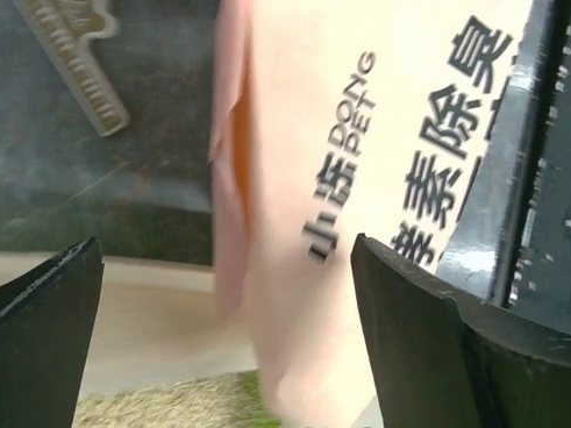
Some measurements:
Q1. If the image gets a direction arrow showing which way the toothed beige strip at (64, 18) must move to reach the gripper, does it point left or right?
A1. Right

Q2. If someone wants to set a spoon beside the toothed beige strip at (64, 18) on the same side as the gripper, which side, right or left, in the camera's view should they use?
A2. Right

